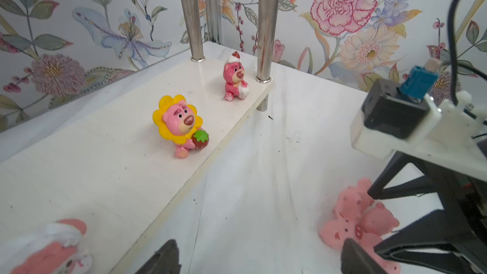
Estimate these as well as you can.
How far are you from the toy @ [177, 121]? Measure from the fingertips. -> Approximately 172 millimetres.
